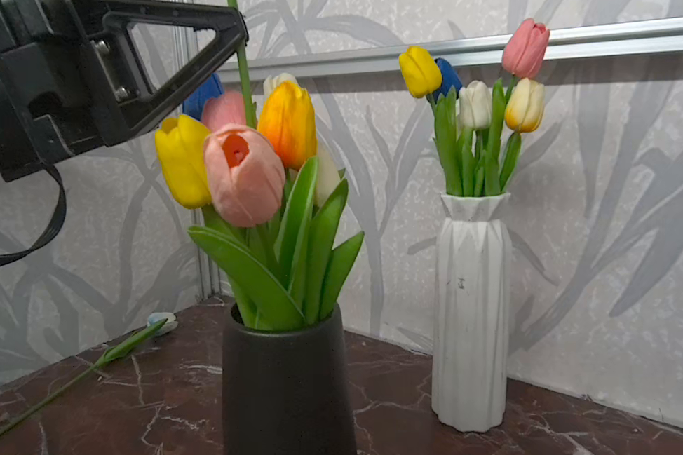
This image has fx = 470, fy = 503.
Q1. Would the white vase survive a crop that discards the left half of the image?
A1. yes

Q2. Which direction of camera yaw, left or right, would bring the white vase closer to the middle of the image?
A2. right

